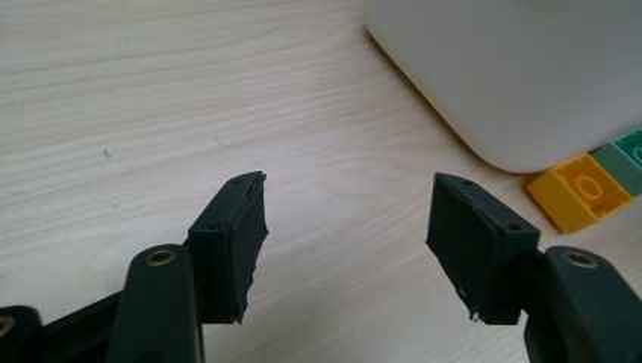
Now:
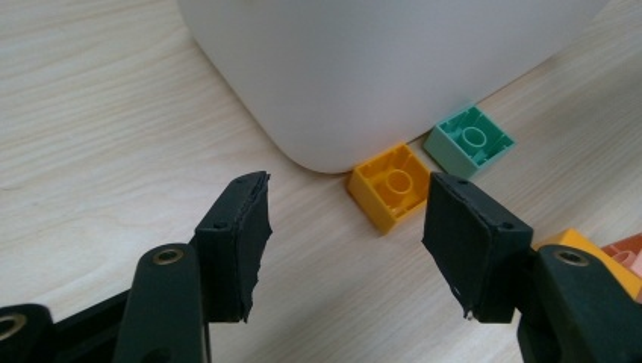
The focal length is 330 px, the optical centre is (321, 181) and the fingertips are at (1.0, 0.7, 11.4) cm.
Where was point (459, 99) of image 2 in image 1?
[628, 123]
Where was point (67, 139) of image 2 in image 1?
[270, 109]
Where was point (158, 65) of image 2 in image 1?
[337, 54]
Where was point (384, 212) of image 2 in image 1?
[581, 212]
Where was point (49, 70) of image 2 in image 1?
[242, 46]
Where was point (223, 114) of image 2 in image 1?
[403, 106]
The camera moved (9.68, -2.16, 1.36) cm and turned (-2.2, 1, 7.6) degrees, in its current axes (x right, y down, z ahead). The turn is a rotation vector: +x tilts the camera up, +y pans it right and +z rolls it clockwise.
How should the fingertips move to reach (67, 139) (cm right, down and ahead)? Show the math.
Same point in image 1: (270, 109)
Lens distortion: small
Corrected for the turn = (270, 109) rotated by (2.2, -1, -7.6) degrees = (254, 103)
Parallax in x = 254 - 67 = 187 px
Pixels from centre = 254 - 321 = -67 px
Depth = (focal length * move right - pixels from centre * move ahead) / parallax = (330 * 9.68 - (-67) * 1.36) / 187 = (3194.4 - (-91.12)) / 187 = 3285.52 / 187 = 17.6 cm
Right of the camera = (x - centre x) * depth / focal length = (67 - 321) * 17.6 / 330 = -13.5 cm
Down from the camera = (y - centre y) * depth / focal length = (139 - 181) * 17.6 / 330 = -2.2 cm
Offset = (right, down, depth) - fingertips = (-13.5, -2.2, 17.6) - (1.0, 0.7, 11.4) = (-14.5, -2.9, 6.2) cm
Would closing now pinch that exact spot? no
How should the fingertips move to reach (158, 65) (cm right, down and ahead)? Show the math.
Same point in image 1: (337, 54)
Lens distortion: small
Corrected for the turn = (337, 54) rotated by (2.2, -1, -7.6) degrees = (313, 39)
Parallax in x = 313 - 158 = 155 px
Pixels from centre = 313 - 321 = -8 px
Depth = (focal length * move right - pixels from centre * move ahead) / parallax = (330 * 9.68 - (-8) * 1.36) / 155 = (3194.4 - (-10.88)) / 155 = 3205.28 / 155 = 20.7 cm
Right of the camera = (x - centre x) * depth / focal length = (158 - 321) * 20.7 / 330 = -10.2 cm
Down from the camera = (y - centre y) * depth / focal length = (65 - 181) * 20.7 / 330 = -7.3 cm
Offset = (right, down, depth) - fingertips = (-10.2, -7.3, 20.7) - (1.0, 0.7, 11.4) = (-11.2, -8.0, 9.3) cm
Would closing now pinch that exact spot? no
